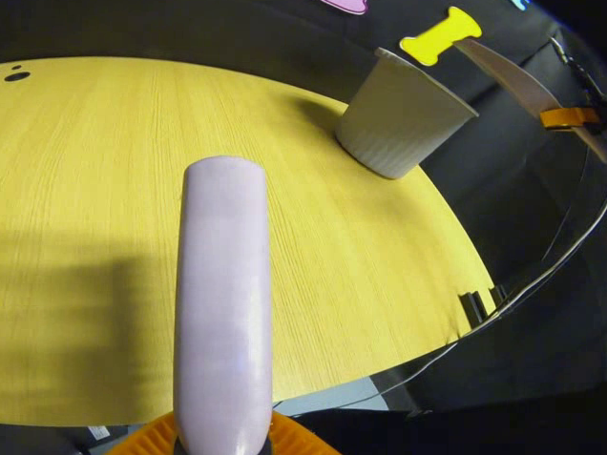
The depth of point column 224, row 167 is 13.5 cm.
Of the two, point column 272, row 87 and point column 271, row 118, the one nearest the camera is point column 271, row 118.
Given point column 447, row 361 and point column 404, row 240, the farther one from the lens is point column 447, row 361.
Point column 392, row 157 sits 55.9 cm from the camera.
The distance between the camera and point column 376, row 94 comes out to 50.3 cm.
